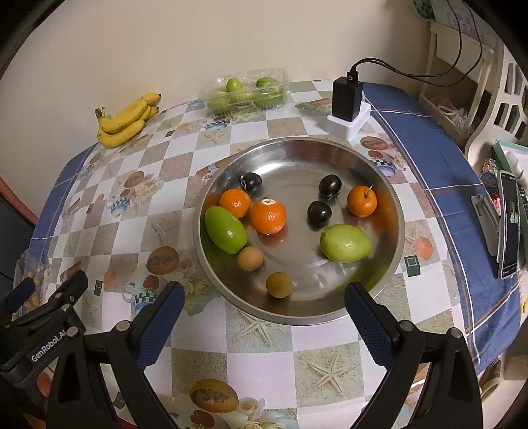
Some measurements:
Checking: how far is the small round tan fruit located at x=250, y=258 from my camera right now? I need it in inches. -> 8.0 in
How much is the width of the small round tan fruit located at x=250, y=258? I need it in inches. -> 1.0 in
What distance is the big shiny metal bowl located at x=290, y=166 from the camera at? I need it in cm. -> 27.5 cm
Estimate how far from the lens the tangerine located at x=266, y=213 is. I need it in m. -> 0.210 m
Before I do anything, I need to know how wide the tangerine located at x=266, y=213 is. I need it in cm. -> 3.9 cm
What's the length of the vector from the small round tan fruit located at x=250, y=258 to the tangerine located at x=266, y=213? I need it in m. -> 0.049 m
